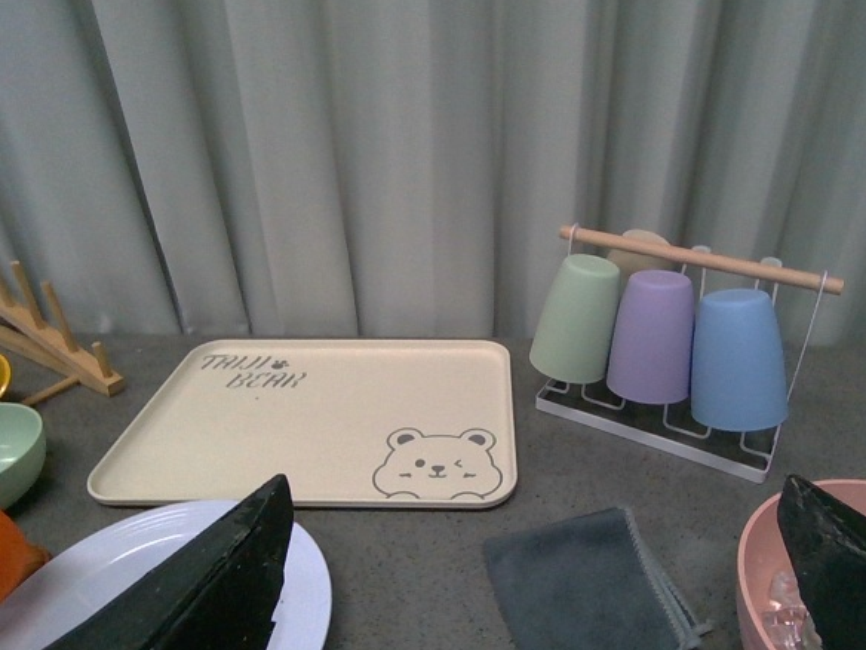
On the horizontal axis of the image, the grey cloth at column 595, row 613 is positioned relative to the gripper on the right.
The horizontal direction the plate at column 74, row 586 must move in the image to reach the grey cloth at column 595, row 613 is right.
